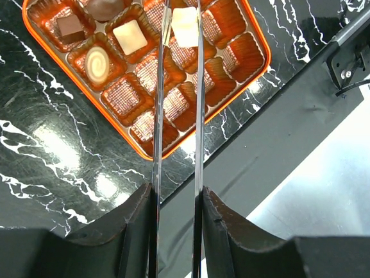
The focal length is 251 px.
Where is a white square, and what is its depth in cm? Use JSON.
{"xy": [130, 36], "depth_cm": 25.7}
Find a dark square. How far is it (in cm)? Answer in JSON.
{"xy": [70, 27], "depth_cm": 22.4}
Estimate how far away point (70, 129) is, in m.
0.284
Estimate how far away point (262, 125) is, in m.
0.366
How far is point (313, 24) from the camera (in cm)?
34.9
